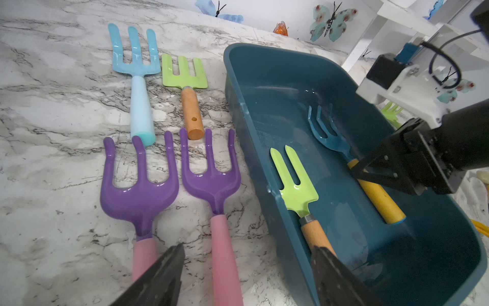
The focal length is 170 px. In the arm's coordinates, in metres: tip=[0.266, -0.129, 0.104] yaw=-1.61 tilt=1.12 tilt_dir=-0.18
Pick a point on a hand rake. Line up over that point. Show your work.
Hand rake: pixel (330, 137)
Where the gripper would land: (223, 266)
Error right in the picture ≈ 0.181 m
Error up in the picture ≈ 0.192 m
Picture right, in the arm's axes = (cos(yaw), sin(yaw)) = (cos(-1.61), sin(-1.61)) = (-0.039, -0.999)
Picture up, in the arm's axes = (-sin(yaw), cos(yaw)) = (0.999, -0.039)
Move = error right * picture right + error up * picture up = 0.181 * (-0.039, -0.999) + 0.192 * (0.999, -0.039) = (0.185, -0.188) m
Goal = tip + move = (0.266, -0.129) + (0.185, -0.188) = (0.451, -0.317) m
Length of the move = sqrt(0.185^2 + (-0.188)^2) = 0.264 m
Lined up to begin with (within 0.02 m)? 0.264 >= 0.02, so no
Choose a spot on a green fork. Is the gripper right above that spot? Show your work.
Green fork: pixel (300, 196)
Where the gripper would land: (223, 266)
Error right in the picture ≈ 0.097 m
Error up in the picture ≈ 0.078 m
Picture right, in the arm's axes = (cos(yaw), sin(yaw)) = (cos(-1.61), sin(-1.61)) = (-0.039, -0.999)
Picture up, in the arm's axes = (-sin(yaw), cos(yaw)) = (0.999, -0.039)
Move = error right * picture right + error up * picture up = 0.097 * (-0.039, -0.999) + 0.078 * (0.999, -0.039) = (0.074, -0.100) m
Goal = tip + move = (0.266, -0.129) + (0.074, -0.100) = (0.340, -0.229) m
Length of the move = sqrt(0.074^2 + (-0.100)^2) = 0.124 m
Lined up (within 0.02 m)? 0.124 >= 0.02, so no
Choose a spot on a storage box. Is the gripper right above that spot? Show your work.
Storage box: pixel (277, 87)
Where the gripper would land: (223, 266)
Error right in the picture ≈ 0.084 m
Error up in the picture ≈ 0.287 m
Picture right, in the arm's axes = (cos(yaw), sin(yaw)) = (cos(-1.61), sin(-1.61)) = (-0.039, -0.999)
Picture up, in the arm's axes = (-sin(yaw), cos(yaw)) = (0.999, -0.039)
Move = error right * picture right + error up * picture up = 0.084 * (-0.039, -0.999) + 0.287 * (0.999, -0.039) = (0.283, -0.095) m
Goal = tip + move = (0.266, -0.129) + (0.283, -0.095) = (0.549, -0.224) m
Length of the move = sqrt(0.283^2 + (-0.095)^2) = 0.299 m
Lined up (within 0.02 m)? 0.299 >= 0.02, so no
